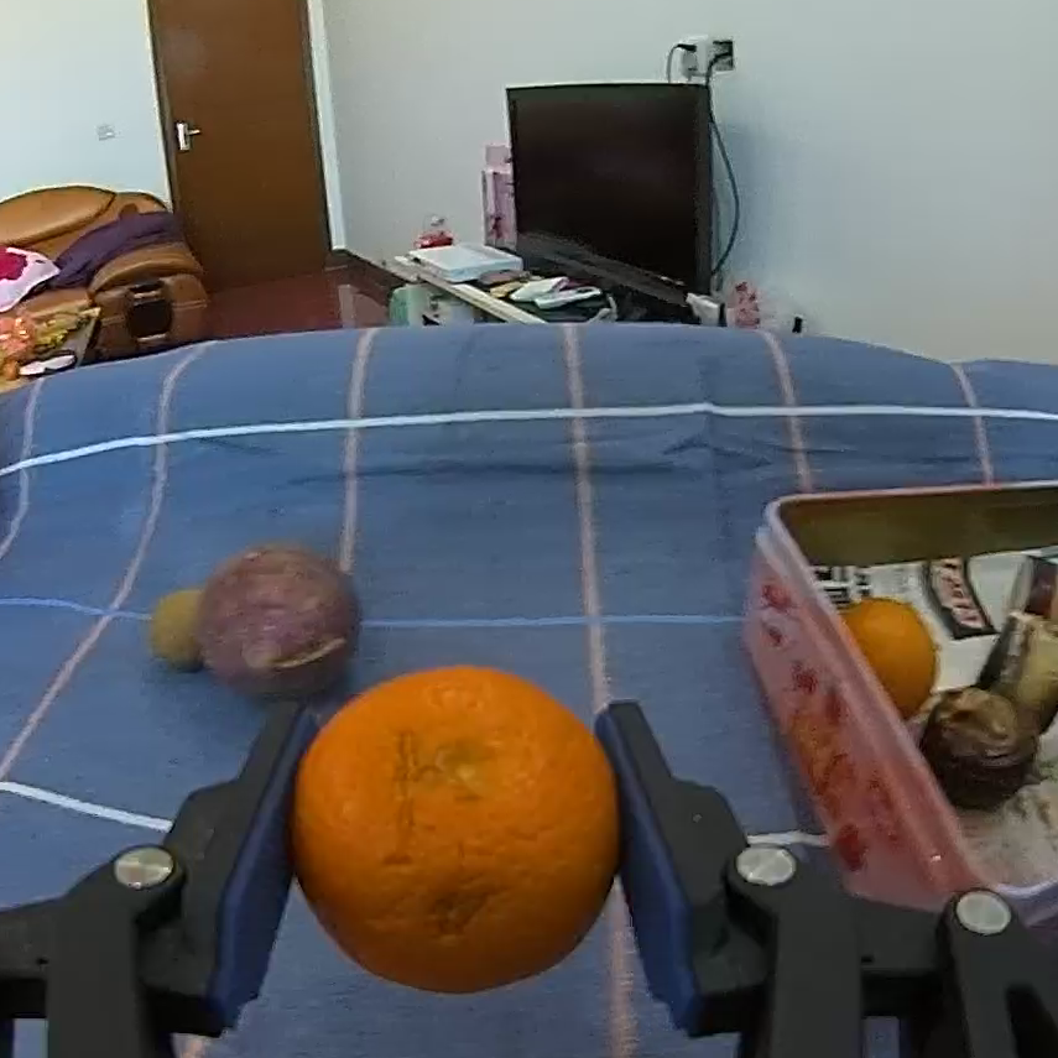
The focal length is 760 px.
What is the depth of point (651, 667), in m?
0.232
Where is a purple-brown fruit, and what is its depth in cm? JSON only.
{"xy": [279, 614], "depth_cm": 20.7}
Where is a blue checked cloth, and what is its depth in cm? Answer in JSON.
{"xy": [540, 503], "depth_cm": 28.8}
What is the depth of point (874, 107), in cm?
104.4
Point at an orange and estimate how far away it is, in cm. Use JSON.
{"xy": [458, 809], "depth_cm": 8.5}
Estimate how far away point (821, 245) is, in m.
1.283
